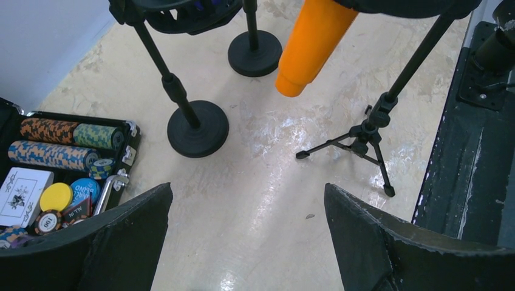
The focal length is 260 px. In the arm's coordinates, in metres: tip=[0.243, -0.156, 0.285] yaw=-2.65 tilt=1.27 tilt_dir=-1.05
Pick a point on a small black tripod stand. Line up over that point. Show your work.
Small black tripod stand: pixel (364, 131)
Going straight down, the gripper lands at: (270, 237)
Offset right in the picture ≈ 0.127 m
Offset up in the picture ≈ 0.116 m
Picture right, in the arm's axes = (cos(yaw), sin(yaw)) = (cos(-2.65), sin(-2.65)) = (-0.882, -0.472)
Picture up, in the arm's axes = (-sin(yaw), cos(yaw)) = (0.472, -0.882)
Move = offset right * picture right + offset up * picture up = 0.127 * (-0.882, -0.472) + 0.116 * (0.472, -0.882) = (-0.057, -0.162) m
New position = tip + move = (0.243, -0.156) + (-0.057, -0.162) = (0.186, -0.318) m
Distance to move = sqrt((-0.057)^2 + (-0.162)^2) = 0.172 m
Lined up before moving (within 0.02 m)? 0.172 >= 0.02, so no
